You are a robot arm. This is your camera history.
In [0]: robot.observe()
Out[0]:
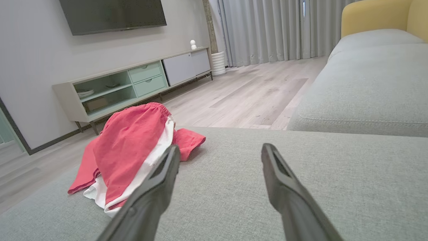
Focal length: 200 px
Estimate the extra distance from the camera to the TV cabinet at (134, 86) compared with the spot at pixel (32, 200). 1.76m
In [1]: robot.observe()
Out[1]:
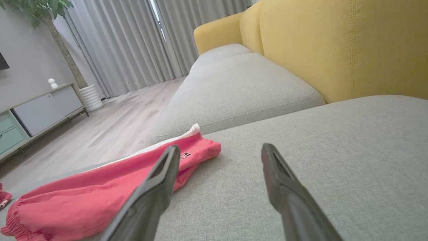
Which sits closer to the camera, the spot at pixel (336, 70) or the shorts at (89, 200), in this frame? the shorts at (89, 200)
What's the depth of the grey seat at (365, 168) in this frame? 0.23m
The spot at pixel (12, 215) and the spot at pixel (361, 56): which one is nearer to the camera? the spot at pixel (12, 215)
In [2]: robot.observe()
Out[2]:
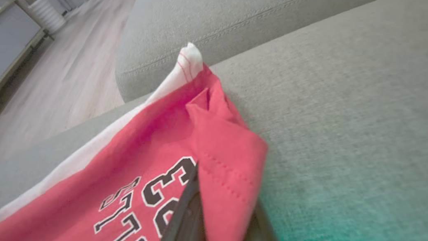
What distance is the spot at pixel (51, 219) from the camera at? 0.11m
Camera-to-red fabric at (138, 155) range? 0.13m
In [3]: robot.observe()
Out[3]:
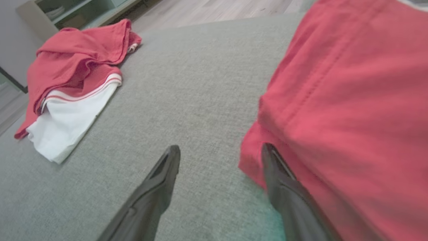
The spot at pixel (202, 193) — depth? 0.13m
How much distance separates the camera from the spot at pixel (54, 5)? 1.64m
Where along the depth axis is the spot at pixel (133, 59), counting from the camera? 0.34m
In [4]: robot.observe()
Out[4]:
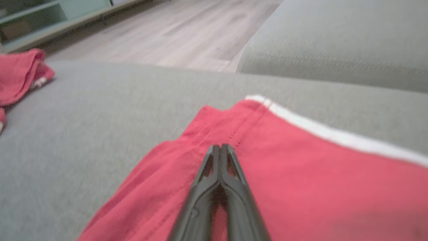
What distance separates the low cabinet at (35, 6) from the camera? 1.57m
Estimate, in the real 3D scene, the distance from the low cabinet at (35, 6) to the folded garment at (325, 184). 2.24m
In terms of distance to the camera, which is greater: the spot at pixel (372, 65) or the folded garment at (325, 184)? the spot at pixel (372, 65)
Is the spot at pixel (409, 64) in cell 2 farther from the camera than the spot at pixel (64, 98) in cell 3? no
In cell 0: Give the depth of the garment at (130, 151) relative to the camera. 0.34m
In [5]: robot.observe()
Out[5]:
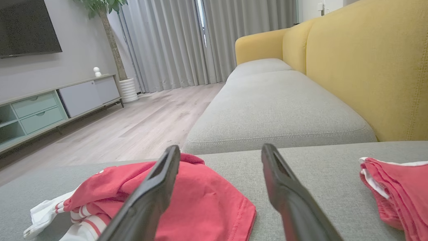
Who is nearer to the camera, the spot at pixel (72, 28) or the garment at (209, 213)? the garment at (209, 213)
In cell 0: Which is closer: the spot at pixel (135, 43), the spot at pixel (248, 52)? the spot at pixel (135, 43)
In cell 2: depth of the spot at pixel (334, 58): 0.14m
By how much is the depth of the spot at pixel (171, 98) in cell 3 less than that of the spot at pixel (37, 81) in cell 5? 1.99m
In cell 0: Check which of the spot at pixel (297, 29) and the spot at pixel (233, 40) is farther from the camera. the spot at pixel (233, 40)
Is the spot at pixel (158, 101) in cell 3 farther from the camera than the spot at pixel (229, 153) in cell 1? no
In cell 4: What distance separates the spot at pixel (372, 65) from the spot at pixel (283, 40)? 0.15m
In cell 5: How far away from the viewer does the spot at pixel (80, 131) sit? 2.22m
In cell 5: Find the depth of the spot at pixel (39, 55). 2.26m
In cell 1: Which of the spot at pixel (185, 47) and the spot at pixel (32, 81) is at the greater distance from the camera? the spot at pixel (185, 47)
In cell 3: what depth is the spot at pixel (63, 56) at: 0.31m
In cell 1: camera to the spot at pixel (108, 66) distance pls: 3.66m
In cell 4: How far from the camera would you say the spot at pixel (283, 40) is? 0.40m
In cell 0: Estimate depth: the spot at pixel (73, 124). 1.97m
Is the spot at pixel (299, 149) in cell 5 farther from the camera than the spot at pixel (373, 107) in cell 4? yes
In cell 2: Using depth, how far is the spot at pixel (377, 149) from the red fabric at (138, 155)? 0.13m
